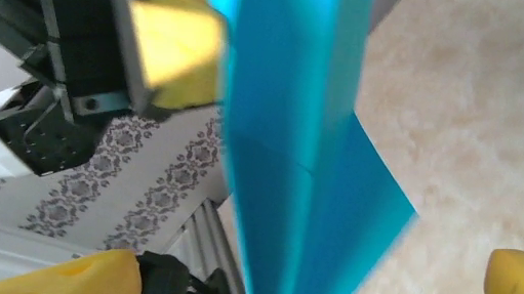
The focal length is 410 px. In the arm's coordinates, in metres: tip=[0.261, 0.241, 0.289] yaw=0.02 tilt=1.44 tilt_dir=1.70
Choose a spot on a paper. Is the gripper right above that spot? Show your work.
Paper: at (290, 124)
Where the gripper would land: below the image
Gap right in the image ≈ 0.007 m
Gap up in the image ≈ 0.032 m
Image right, in the arm's axes = (cos(yaw), sin(yaw)) = (cos(0.02), sin(0.02)) = (1.000, 0.020)
Image up, in the arm's axes = (-sin(yaw), cos(yaw)) = (-0.020, 1.000)
Move = gap right × image right + gap up × image up = 0.007 × (1.000, 0.020) + 0.032 × (-0.020, 1.000) = (0.006, 0.032) m
New position = tip + move = (0.261, 0.241) + (0.006, 0.032) = (0.267, 0.273) m
Length of the move = √(0.006² + 0.032²) = 0.033 m
Lined up (within 0.02 m)? 0.033 ≥ 0.02, so no
